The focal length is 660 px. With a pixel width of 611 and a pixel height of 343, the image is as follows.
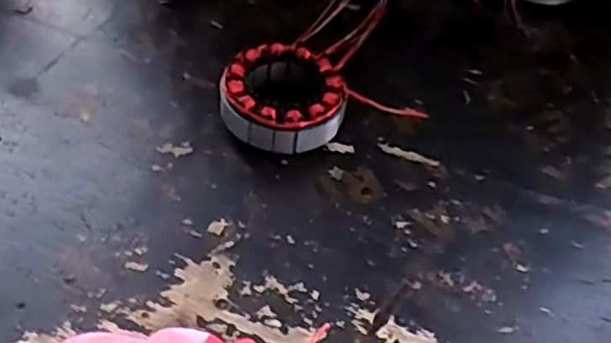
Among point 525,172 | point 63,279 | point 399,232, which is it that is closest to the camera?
point 63,279

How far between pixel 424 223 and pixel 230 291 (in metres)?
0.137

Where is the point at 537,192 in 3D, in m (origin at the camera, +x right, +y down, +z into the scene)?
(0.161, 0.014, 0.462)

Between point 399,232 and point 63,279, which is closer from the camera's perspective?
point 63,279

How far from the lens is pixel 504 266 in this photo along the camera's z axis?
418 millimetres

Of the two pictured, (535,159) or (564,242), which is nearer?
(564,242)

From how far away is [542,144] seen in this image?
0.495 meters

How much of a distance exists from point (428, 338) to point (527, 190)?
143 mm

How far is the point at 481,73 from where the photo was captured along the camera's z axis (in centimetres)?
54.8

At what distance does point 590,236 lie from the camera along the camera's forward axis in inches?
17.24

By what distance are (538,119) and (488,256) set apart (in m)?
0.146

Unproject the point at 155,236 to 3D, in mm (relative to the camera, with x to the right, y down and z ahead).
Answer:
(-94, 41, 411)

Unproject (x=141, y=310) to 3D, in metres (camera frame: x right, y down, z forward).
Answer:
(-0.094, 0.080, 0.376)

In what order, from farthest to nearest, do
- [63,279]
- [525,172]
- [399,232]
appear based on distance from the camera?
[525,172] → [399,232] → [63,279]

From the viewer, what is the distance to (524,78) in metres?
0.546

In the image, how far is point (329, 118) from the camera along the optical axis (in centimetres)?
44.9

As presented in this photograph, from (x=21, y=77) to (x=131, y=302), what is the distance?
0.211m

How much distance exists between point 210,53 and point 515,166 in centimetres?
25.2

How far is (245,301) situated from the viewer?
1.271ft

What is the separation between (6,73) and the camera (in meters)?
0.486

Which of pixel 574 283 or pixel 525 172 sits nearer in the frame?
pixel 574 283

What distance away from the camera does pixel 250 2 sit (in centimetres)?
57.8

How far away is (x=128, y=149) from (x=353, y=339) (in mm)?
203
